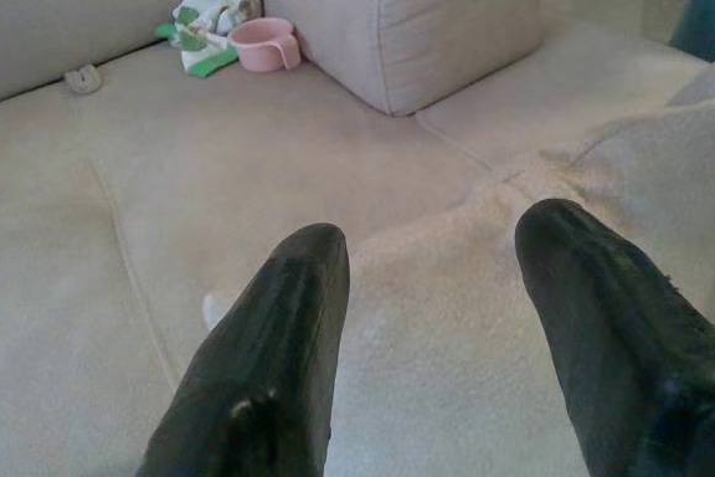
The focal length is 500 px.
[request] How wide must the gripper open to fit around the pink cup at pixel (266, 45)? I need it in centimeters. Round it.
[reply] 7cm.
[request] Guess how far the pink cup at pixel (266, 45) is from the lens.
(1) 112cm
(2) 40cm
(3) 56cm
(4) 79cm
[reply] 3
